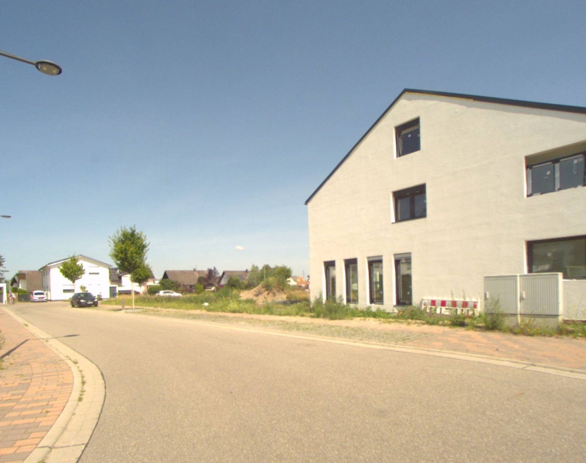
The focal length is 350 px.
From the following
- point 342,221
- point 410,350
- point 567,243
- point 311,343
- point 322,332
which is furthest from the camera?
point 342,221

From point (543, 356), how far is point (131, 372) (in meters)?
8.13

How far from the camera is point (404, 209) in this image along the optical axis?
2012cm

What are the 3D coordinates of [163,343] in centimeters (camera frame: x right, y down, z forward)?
(-390, 331, 977)

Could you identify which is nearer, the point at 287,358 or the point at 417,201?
the point at 287,358

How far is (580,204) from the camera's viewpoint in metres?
11.6

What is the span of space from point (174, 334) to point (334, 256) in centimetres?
965

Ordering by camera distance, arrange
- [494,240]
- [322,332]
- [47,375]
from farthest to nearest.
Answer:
[494,240] > [322,332] > [47,375]

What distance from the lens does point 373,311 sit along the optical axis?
16331 mm

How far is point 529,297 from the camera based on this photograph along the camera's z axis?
8.79 m

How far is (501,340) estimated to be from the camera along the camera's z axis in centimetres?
854

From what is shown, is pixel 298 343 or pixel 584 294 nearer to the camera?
pixel 298 343

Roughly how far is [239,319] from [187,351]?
21.2 feet

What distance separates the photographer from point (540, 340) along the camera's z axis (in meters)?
8.22

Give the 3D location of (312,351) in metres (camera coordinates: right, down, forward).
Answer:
(0.44, 2.85, 8.06)

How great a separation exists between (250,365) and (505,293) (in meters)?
6.62

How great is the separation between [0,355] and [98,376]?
4393mm

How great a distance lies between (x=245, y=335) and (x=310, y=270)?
366 inches

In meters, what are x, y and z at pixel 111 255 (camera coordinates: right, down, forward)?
(-11.92, 1.53, 21.96)

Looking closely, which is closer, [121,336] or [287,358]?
[287,358]

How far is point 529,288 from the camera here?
881 cm

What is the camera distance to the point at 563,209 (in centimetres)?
1187

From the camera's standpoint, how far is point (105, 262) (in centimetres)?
5705
